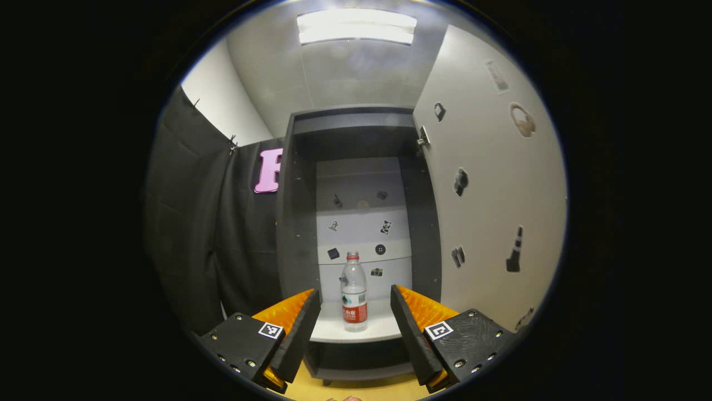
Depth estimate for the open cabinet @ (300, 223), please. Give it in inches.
I'd estimate 18.4 in.

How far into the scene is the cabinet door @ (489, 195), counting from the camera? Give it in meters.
Approximately 0.198 m.

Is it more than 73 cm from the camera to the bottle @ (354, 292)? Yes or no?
no

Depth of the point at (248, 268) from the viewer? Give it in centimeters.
Depth: 75.1 cm.

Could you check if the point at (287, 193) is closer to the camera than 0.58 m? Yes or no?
yes

